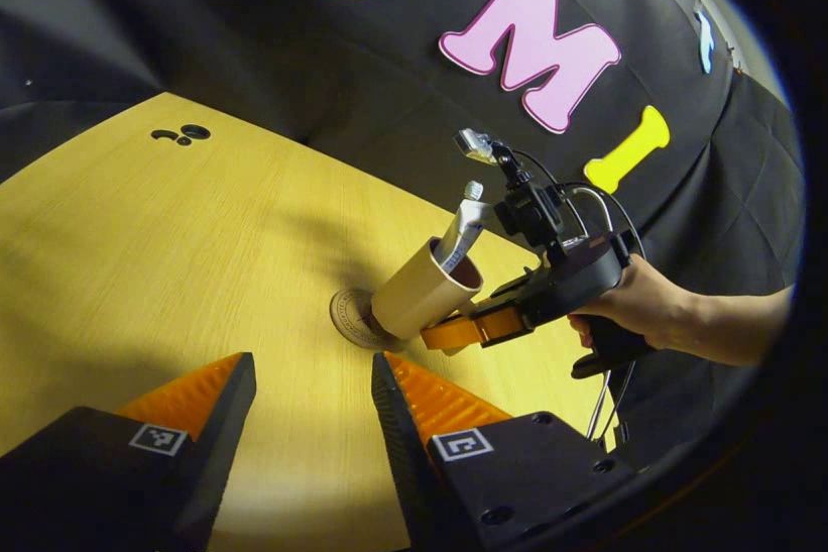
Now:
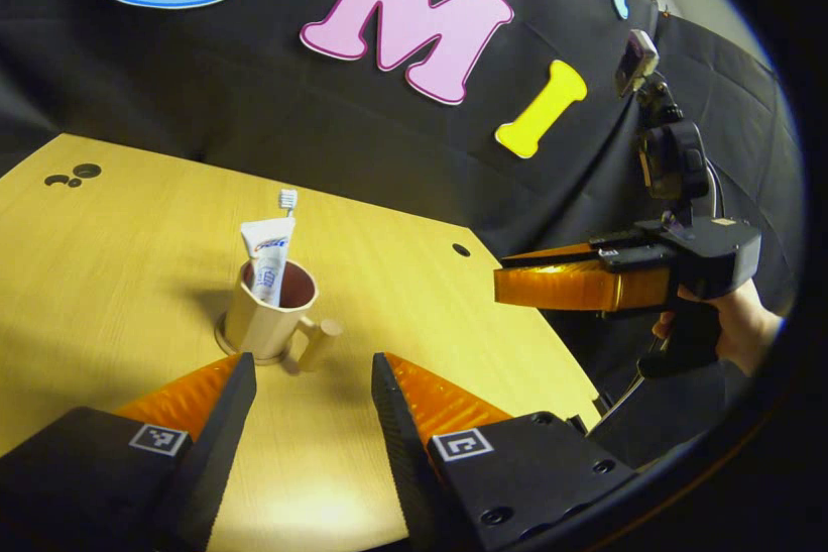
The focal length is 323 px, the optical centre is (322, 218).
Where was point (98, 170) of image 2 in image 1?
[206, 133]
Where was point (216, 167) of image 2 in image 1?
[320, 152]
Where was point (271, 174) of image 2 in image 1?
[373, 169]
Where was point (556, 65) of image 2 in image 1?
[648, 110]
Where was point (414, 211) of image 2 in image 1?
[495, 229]
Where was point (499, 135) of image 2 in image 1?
[588, 169]
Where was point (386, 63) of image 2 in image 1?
[509, 83]
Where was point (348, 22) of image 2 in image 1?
[483, 38]
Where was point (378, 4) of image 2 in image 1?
[511, 27]
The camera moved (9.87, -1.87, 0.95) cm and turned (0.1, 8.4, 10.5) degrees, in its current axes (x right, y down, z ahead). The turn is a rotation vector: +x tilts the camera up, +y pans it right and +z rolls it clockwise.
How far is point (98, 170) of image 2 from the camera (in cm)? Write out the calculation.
Match in image 1: (206, 133)
Lens distortion: too large to triangulate
Depth ≈ 47.2 cm
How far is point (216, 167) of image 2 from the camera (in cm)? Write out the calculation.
Match in image 1: (320, 152)
Lens distortion: too large to triangulate
Depth ≈ 65.6 cm
